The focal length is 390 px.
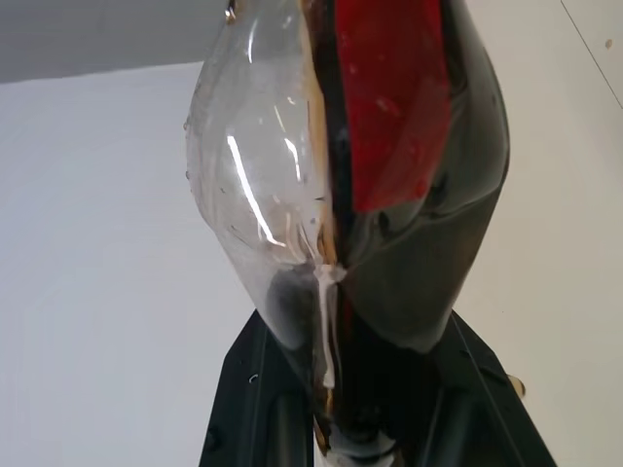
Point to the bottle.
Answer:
(389, 195)

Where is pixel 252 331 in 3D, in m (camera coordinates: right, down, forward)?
(-0.011, 0.019, 0.073)

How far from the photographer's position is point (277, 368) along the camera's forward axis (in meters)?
0.065

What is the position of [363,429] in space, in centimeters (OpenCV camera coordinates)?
(1.0, 3.5, 6.8)

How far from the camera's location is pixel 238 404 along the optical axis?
59mm

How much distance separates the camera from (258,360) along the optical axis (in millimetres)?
66

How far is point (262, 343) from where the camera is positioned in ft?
0.230

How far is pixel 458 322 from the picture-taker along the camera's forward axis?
7.8 centimetres

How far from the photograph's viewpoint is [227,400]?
6.0 cm

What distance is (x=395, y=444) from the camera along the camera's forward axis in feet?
0.230

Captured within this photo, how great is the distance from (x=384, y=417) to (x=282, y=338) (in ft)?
0.078

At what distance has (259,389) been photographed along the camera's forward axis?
0.061 m
